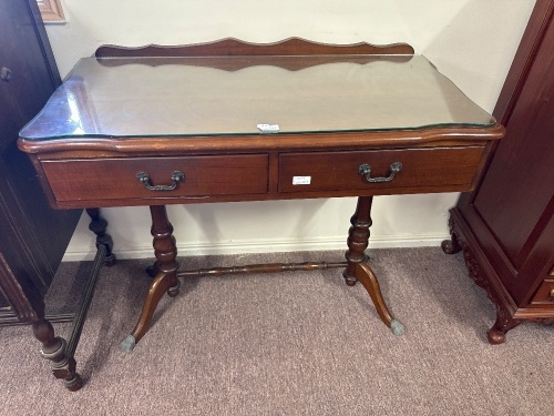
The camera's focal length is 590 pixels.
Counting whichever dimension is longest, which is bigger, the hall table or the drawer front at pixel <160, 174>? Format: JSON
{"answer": "hall table"}
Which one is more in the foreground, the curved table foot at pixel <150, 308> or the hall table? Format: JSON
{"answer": "hall table"}
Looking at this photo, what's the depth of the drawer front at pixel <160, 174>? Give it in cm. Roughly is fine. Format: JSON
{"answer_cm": 127}
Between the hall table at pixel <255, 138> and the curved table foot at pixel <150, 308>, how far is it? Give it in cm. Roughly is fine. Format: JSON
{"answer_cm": 75}
